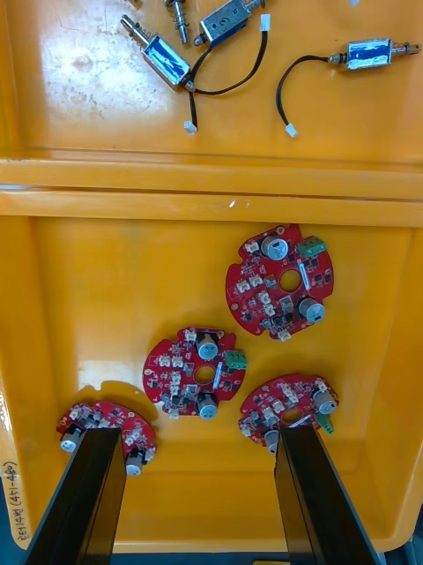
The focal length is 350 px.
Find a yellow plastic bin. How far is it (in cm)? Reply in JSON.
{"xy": [106, 224], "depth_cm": 26.6}
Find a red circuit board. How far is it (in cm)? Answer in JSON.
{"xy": [134, 430], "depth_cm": 31.3}
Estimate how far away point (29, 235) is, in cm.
26.2
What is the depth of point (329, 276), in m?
0.282
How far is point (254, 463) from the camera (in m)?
0.351
